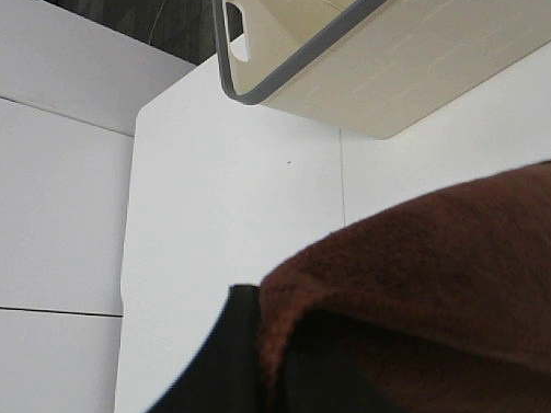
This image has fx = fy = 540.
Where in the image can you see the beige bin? 436,50
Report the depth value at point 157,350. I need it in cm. 92.8 centimeters
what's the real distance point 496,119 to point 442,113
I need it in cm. 6.4 centimeters
